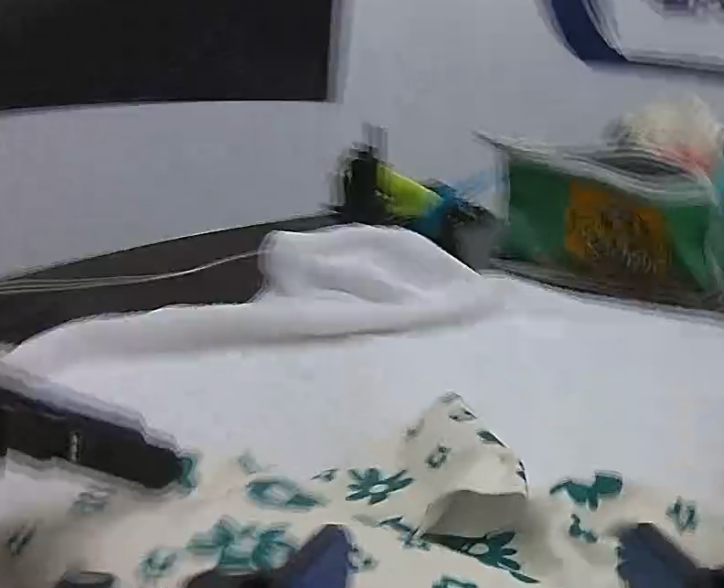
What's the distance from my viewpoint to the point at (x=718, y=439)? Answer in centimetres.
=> Roughly 37.0 centimetres.
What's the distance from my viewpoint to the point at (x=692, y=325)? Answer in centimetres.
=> Roughly 58.7 centimetres.
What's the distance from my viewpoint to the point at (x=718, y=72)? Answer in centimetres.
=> Roughly 228.8 centimetres.
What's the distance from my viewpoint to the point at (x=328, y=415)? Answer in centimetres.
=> Roughly 40.5 centimetres.
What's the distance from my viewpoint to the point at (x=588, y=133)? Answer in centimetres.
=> Roughly 268.5 centimetres.
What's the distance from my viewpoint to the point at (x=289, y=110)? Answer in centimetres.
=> Roughly 266.0 centimetres.
